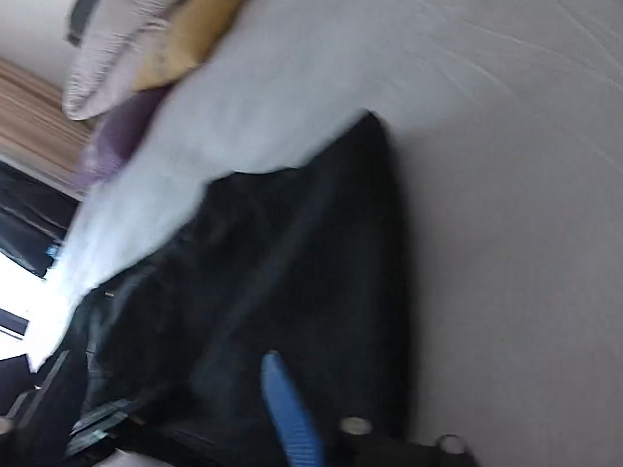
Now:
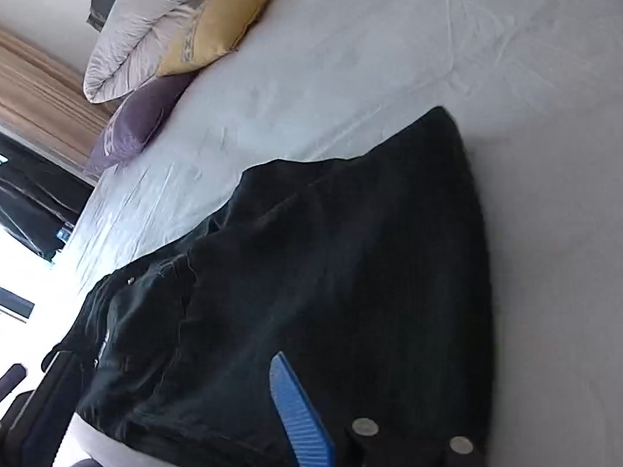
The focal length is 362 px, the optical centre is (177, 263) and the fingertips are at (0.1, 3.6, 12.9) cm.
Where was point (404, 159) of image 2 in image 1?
[336, 167]
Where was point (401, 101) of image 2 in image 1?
[347, 106]
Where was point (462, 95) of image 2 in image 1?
[401, 94]
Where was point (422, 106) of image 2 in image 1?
[357, 113]
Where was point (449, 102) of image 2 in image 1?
[387, 102]
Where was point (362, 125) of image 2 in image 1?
[314, 132]
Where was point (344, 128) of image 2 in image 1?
[296, 136]
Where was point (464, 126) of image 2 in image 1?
[397, 125]
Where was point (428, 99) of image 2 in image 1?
[367, 103]
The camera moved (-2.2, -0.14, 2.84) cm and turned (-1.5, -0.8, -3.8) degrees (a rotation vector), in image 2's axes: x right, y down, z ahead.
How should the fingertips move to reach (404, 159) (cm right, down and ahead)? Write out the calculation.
In image 1: (336, 167)
Lens distortion: too large to triangulate
Depth by eye ≈ 17.9 cm
Right of the camera ≈ 13.7 cm
Down from the camera ≈ -6.3 cm
Offset = (right, down, depth) - fingertips = (13.7, -6.3, 17.9) - (0.1, 3.6, 12.9) = (13.6, -9.9, 5.0) cm
Would the fingertips close on that exact spot? no
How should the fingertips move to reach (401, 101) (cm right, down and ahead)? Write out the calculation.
In image 1: (347, 106)
Lens distortion: too large to triangulate
Depth by eye ≈ 22.9 cm
Right of the camera ≈ 18.2 cm
Down from the camera ≈ -13.1 cm
Offset = (right, down, depth) - fingertips = (18.2, -13.1, 22.9) - (0.1, 3.6, 12.9) = (18.1, -16.7, 10.0) cm
Would the fingertips close on that exact spot? no
